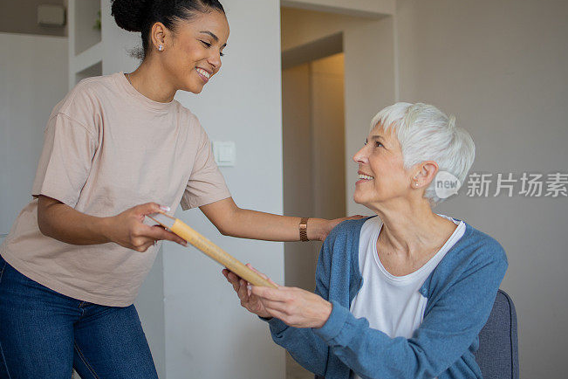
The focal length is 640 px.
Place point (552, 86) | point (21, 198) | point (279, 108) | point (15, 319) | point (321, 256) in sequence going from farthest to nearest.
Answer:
point (21, 198) > point (552, 86) > point (279, 108) > point (321, 256) > point (15, 319)

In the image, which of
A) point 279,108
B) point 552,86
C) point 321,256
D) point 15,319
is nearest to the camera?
point 15,319

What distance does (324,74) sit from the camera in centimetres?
613

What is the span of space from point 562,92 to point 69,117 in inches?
107

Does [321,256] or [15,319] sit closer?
[15,319]

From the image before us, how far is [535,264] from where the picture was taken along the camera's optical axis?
3521 millimetres

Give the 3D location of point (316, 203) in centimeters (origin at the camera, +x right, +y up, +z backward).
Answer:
(31, -13, -609)

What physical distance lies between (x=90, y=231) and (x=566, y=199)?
108 inches

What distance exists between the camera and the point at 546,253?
11.3ft

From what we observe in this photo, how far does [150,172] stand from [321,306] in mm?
670

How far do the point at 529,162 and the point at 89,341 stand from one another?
106 inches

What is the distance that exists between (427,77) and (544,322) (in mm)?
1685

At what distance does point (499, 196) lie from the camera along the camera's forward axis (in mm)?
3738

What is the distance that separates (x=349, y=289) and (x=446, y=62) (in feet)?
9.06

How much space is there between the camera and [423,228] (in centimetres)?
162

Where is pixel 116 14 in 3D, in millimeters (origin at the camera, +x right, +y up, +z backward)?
(-463, 484, -1766)

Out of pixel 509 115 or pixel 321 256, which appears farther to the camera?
pixel 509 115

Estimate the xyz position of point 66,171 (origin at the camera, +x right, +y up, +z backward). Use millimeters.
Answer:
(-495, 41, -1458)

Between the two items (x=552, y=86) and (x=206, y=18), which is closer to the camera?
(x=206, y=18)

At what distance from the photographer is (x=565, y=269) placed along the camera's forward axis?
3364 millimetres

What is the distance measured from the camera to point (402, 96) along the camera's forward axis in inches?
174

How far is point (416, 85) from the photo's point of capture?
428cm

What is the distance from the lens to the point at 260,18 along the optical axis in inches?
108
